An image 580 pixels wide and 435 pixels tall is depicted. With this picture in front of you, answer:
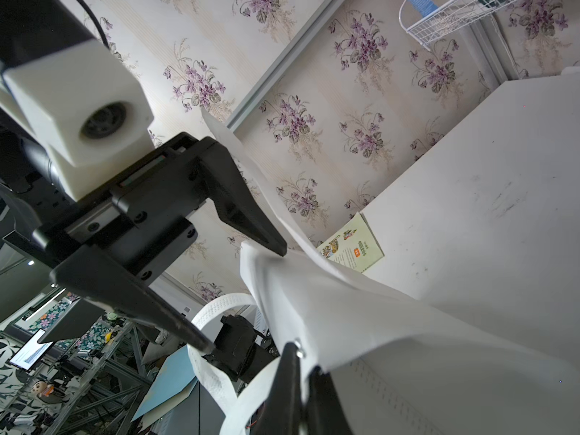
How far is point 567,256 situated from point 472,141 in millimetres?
316

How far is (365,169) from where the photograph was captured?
0.67 metres

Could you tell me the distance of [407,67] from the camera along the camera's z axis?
582 millimetres

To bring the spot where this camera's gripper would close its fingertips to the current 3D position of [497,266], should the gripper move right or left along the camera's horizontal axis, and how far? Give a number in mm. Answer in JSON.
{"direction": "right", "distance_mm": 260}

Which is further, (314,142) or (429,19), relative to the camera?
(314,142)

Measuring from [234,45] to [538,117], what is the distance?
619mm

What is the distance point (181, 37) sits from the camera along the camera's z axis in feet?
1.84

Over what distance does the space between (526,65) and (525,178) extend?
13.59 inches

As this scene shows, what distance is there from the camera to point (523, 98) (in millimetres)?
464

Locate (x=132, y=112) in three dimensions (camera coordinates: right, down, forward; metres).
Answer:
(-0.062, -0.039, 0.098)

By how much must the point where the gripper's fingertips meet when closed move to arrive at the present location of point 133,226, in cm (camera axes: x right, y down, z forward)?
(-9.8, -4.5, 5.4)

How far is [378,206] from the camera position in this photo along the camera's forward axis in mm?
600

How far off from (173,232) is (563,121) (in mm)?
565

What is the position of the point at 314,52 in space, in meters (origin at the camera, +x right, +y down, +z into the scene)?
(0.059, -0.365, 0.574)

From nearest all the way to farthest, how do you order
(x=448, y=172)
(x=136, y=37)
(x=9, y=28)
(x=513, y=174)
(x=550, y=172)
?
(x=9, y=28), (x=550, y=172), (x=513, y=174), (x=448, y=172), (x=136, y=37)

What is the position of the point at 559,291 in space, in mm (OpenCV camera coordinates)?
(275, 71, 240)

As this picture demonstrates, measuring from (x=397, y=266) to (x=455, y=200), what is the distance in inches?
5.94

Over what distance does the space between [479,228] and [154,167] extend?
41.9cm

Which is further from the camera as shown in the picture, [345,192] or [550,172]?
[345,192]

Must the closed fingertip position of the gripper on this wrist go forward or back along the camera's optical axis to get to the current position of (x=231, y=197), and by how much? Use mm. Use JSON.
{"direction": "forward", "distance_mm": 58}

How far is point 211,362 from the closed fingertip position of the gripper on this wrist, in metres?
0.39

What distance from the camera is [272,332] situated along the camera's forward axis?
12.7cm

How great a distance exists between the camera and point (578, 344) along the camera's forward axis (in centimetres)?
20.8

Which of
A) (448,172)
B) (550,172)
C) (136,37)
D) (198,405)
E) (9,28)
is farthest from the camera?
(198,405)

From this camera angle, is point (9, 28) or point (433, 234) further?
point (433, 234)

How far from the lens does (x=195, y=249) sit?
2.487 feet

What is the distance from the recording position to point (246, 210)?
0.15 meters
